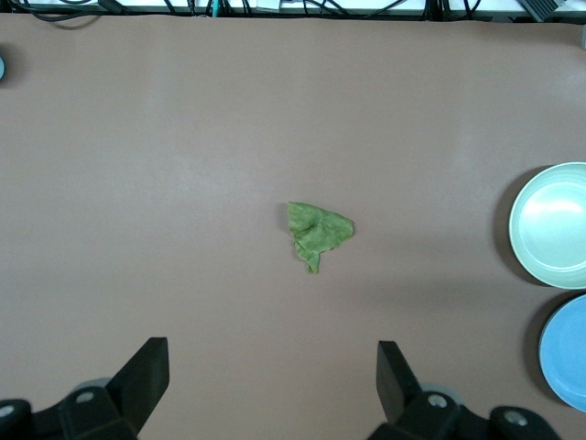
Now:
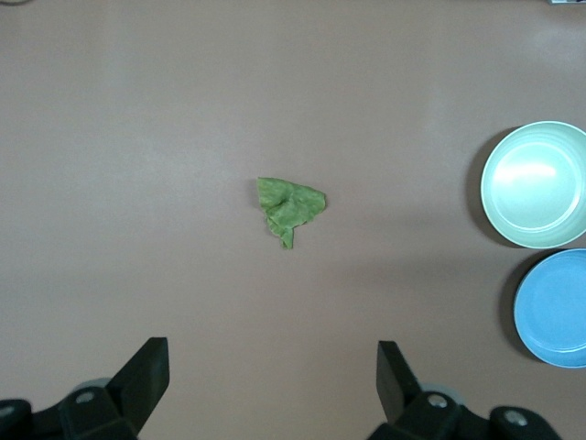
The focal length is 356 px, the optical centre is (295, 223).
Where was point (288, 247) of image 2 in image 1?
[314, 272]
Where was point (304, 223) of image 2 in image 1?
[331, 249]
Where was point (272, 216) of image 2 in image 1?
[300, 240]
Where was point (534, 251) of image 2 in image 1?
[561, 291]
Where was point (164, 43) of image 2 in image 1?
[206, 69]
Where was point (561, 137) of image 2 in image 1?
out of view
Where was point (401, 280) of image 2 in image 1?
[424, 312]
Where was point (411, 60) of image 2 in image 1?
[444, 96]
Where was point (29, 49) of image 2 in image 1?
[81, 69]
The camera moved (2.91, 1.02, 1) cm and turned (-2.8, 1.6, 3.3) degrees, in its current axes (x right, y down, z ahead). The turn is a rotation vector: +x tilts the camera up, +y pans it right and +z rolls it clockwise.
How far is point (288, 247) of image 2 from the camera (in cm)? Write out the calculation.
Match in image 1: (314, 272)
Lens distortion: small
Corrected for the turn = (314, 272) rotated by (2.8, -1.6, -3.3) degrees = (306, 253)
Parallax in x = 306 - 288 = 18 px
Pixels from centre = 306 - 295 = 11 px
Depth = (focal length * move right - pixels from centre * move ahead) / parallax = (356 * 2.91 - 11 * 1) / 18 = (1035.96 - 11) / 18 = 1024.96 / 18 = 56.9 cm
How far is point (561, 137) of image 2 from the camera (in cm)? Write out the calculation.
Match in image 1: out of view, so can't triangulate
Estimated depth ≈ 54.7 cm
